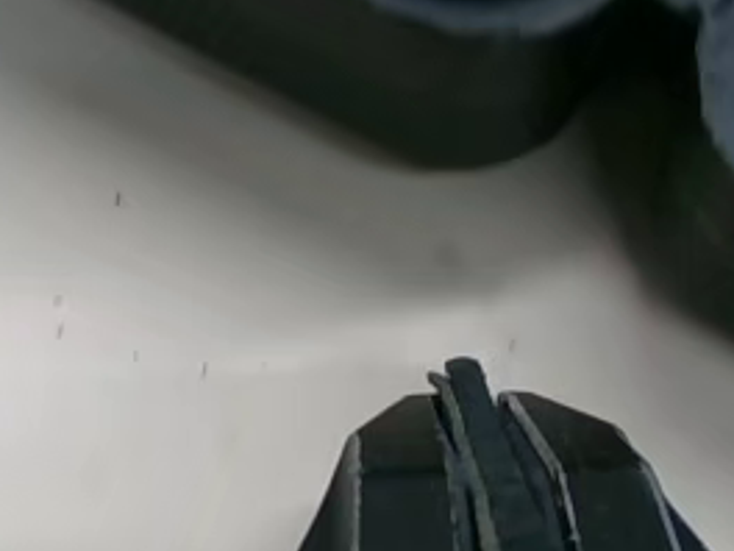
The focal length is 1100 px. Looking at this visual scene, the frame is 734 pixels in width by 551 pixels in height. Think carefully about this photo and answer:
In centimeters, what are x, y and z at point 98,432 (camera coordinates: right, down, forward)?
(-2.9, 1.7, 12.1)

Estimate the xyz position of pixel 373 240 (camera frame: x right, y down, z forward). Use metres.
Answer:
(0.001, -0.004, 0.125)

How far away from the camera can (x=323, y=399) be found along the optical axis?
118mm

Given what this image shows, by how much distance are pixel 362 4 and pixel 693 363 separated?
5.0 cm

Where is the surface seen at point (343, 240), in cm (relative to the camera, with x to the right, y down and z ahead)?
(-0.3, -0.4, 12.6)

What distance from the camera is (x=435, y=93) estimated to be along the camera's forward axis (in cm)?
11.6

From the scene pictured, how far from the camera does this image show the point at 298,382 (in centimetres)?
11.9

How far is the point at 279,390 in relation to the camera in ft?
0.391

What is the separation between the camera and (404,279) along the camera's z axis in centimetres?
12.2

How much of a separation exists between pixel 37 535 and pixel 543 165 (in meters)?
0.070

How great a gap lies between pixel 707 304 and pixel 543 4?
3.6cm

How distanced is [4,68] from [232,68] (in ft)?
0.100

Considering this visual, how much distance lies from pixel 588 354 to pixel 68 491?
0.191 ft

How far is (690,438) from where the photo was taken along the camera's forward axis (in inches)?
4.35

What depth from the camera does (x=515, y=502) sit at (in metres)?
0.070

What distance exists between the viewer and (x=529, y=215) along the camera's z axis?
0.124 meters

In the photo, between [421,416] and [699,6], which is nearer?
[421,416]

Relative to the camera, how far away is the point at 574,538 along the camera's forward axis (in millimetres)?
66
